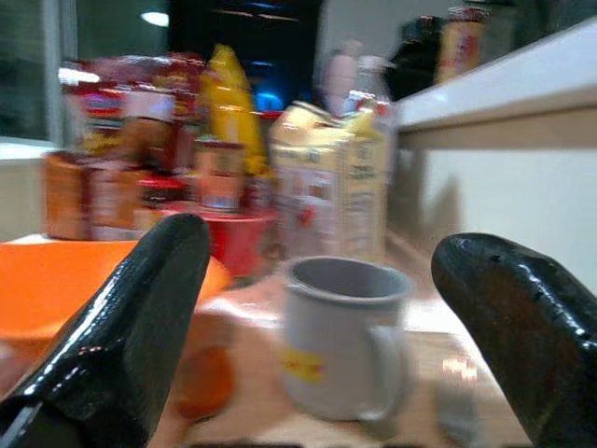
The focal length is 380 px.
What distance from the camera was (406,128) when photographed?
1.817 ft

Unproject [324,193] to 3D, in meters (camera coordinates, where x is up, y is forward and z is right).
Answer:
(0.030, 0.464, 0.034)

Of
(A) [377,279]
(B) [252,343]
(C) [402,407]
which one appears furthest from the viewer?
(B) [252,343]

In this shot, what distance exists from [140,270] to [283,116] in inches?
20.92

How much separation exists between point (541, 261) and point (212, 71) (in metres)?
0.552

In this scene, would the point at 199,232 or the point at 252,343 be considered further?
the point at 252,343

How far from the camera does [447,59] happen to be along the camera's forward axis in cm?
53.5

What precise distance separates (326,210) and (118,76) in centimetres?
35.5

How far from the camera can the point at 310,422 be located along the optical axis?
0.752ft

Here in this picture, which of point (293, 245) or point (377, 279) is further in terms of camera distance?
point (293, 245)

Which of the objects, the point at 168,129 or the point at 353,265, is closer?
the point at 353,265

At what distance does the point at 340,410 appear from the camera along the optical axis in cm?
22.8

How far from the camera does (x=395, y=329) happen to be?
0.213 meters

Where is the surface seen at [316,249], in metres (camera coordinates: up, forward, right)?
(-0.041, 0.491, 0.026)

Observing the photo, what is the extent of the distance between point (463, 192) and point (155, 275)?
1.369 ft

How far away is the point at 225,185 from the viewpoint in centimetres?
44.4

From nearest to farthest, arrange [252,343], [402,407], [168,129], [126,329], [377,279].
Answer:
1. [126,329]
2. [402,407]
3. [377,279]
4. [252,343]
5. [168,129]

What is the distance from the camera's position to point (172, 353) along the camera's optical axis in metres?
0.074

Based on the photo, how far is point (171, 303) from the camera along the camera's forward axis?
73 mm

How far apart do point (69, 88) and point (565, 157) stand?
597 millimetres

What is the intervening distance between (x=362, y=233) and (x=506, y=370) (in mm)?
412

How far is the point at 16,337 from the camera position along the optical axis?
0.659 ft

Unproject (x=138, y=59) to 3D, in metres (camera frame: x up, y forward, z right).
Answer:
(0.233, 0.551, -0.232)
